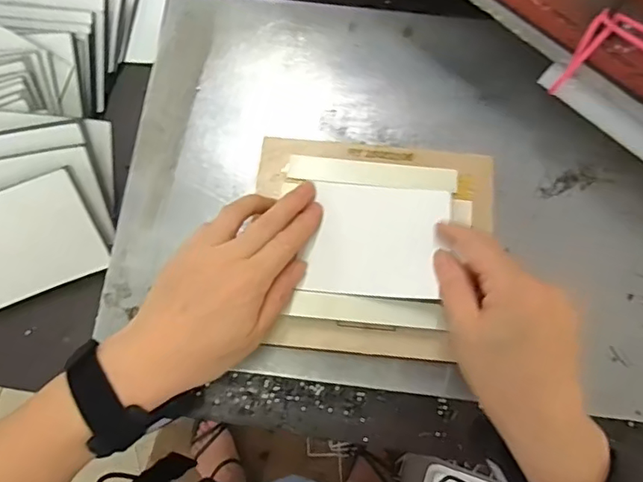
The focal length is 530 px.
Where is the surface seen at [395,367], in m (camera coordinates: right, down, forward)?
(0.053, 0.092, 0.388)

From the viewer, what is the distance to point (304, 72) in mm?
454

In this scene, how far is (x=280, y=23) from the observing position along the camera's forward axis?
466 mm

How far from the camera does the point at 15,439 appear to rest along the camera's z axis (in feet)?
0.990

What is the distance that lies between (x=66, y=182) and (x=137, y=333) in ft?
0.471

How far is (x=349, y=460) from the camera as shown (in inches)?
48.60

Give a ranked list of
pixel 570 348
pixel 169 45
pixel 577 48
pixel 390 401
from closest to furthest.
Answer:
pixel 570 348
pixel 577 48
pixel 390 401
pixel 169 45

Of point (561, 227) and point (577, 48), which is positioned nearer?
point (577, 48)

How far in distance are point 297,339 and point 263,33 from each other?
268mm

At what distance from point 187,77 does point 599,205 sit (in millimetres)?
350

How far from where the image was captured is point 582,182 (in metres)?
0.432

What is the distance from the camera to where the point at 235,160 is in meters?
0.428

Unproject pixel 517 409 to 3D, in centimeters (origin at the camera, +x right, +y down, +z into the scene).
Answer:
(10.5, 9.1, 29.0)

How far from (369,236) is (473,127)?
0.137m

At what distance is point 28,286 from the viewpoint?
40.6 cm

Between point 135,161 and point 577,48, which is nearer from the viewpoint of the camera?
point 577,48

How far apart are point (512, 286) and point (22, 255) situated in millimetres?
351

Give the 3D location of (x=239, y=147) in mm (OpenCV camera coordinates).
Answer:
(-67, -77, 432)

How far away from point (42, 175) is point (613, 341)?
44.2 cm

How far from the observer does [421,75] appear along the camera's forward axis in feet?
1.483

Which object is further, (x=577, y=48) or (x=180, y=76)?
(x=180, y=76)

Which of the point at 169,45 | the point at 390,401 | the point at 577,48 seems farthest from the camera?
the point at 169,45

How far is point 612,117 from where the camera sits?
1.258ft
